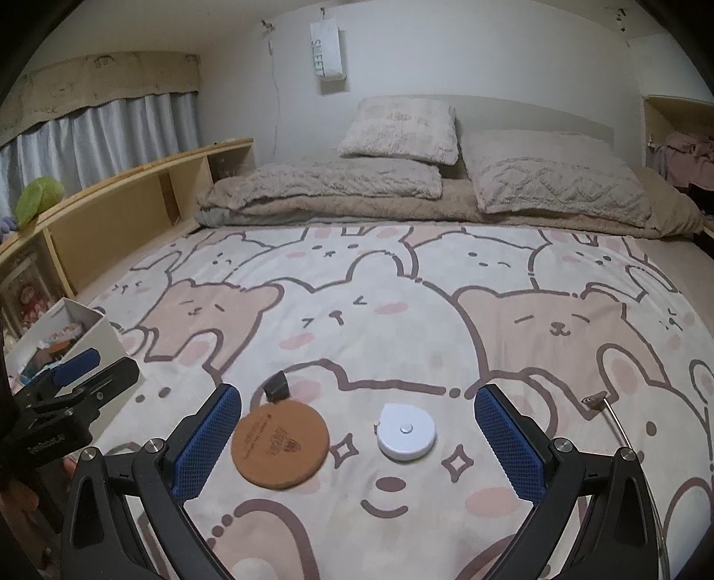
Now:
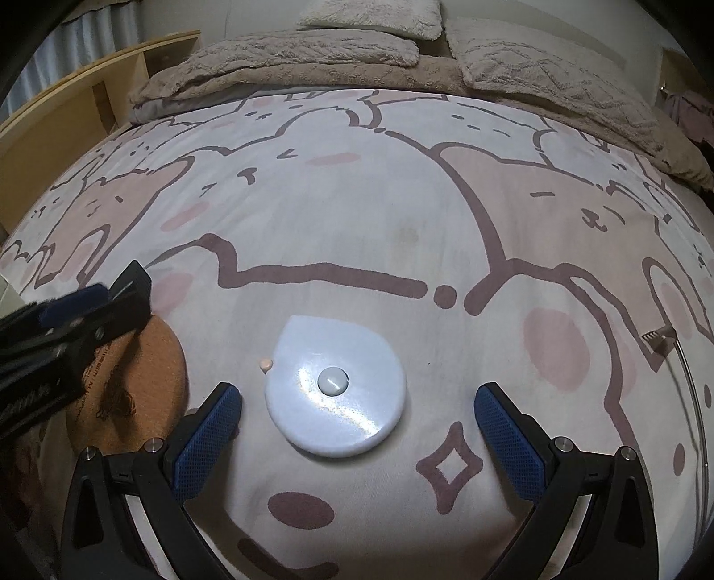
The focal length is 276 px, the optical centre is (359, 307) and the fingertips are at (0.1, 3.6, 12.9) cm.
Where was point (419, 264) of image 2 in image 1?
[443, 378]
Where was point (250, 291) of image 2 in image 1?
[358, 392]
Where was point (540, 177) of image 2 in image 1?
[525, 303]
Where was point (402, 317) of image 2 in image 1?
[434, 403]
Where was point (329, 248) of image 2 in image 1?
[397, 370]
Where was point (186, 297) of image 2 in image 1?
[319, 394]
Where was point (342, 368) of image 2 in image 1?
[409, 423]
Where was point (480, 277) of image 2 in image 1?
[474, 381]
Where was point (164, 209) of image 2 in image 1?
[275, 330]
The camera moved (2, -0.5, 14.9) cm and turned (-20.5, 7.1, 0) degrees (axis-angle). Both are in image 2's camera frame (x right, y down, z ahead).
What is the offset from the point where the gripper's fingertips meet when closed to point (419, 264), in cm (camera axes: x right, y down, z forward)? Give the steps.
Same point in image 1: (443, 378)
Lens distortion: too large to triangulate
Depth by eye ≈ 14.1 cm
Right of the camera = (x - centre x) × depth / focal length = (419 - 359) × 14.1 / 276 = 3.1 cm
Down from the camera = (y - centre y) × depth / focal length = (264 - 307) × 14.1 / 276 = -2.2 cm
Offset = (right, down, depth) - fingertips = (3.1, -2.2, 14.1) - (0.1, 3.6, 12.9) = (3.0, -5.8, 1.2) cm
Between the fingers? no
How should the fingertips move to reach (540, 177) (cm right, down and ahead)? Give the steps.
Same point in image 1: (525, 303)
Lens distortion: too large to triangulate
Depth by eye ≈ 21.1 cm
Right of the camera ≈ 18.1 cm
Down from the camera ≈ -13.1 cm
Offset = (right, down, depth) - fingertips = (18.1, -13.1, 21.1) - (0.1, 3.6, 12.9) = (18.0, -16.7, 8.2) cm
Between the fingers? no
